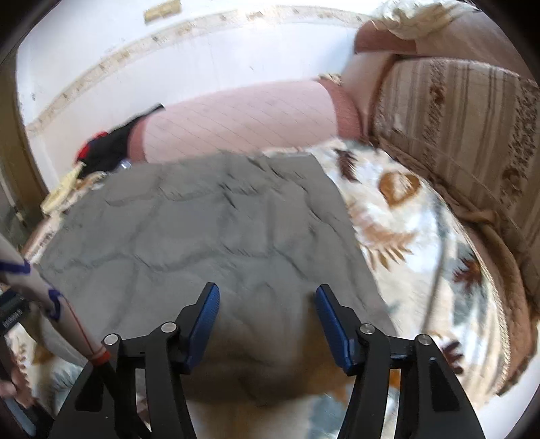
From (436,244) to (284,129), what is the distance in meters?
0.50

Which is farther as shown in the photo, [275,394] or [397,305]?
[397,305]

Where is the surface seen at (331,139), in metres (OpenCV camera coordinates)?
(0.203, -0.295, 0.583)

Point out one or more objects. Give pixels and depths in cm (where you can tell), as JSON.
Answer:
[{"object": "patterned sleeve", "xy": [30, 287]}, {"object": "white wall", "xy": [168, 60]}, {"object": "long pink bolster", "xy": [239, 124], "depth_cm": 54.7}]

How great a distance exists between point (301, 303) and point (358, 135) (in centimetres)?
65.2

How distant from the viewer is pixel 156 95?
0.66m

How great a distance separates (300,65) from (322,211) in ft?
2.69

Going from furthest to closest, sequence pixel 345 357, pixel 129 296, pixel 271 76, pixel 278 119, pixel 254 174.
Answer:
1. pixel 271 76
2. pixel 278 119
3. pixel 254 174
4. pixel 129 296
5. pixel 345 357

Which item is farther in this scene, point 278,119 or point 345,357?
point 278,119

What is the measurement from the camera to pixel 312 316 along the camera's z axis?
13.1 cm

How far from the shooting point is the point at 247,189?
0.23 meters

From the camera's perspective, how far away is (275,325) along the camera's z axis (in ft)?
0.43

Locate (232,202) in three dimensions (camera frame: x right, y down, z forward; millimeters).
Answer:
(-36, -32, 214)

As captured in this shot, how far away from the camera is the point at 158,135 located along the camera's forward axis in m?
0.55

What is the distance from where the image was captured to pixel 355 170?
1.384ft

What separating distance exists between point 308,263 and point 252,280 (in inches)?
1.81

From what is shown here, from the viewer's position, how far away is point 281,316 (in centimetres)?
13.6

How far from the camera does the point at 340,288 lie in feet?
0.46
